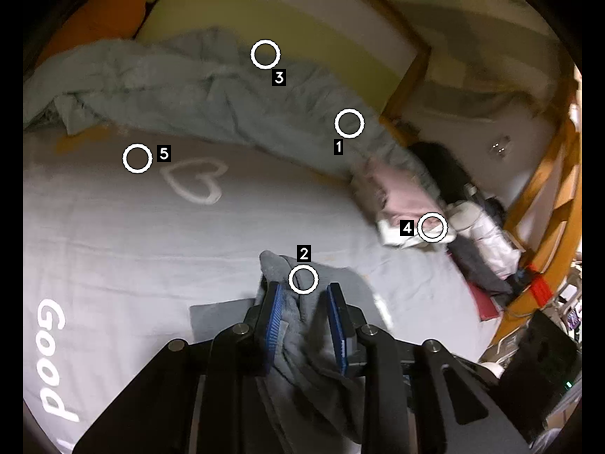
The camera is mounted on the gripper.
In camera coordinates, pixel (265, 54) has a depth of 65.8 centimeters.
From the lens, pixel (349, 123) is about 67.9 centimeters away.
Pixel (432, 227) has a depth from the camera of 41.4 centimeters.
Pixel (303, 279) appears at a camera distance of 13.4 centimeters.
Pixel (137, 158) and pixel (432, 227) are 59.3 centimeters apart.
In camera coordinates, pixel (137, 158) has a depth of 26.3 centimeters.
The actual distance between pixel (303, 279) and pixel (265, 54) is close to 94.9 centimeters.
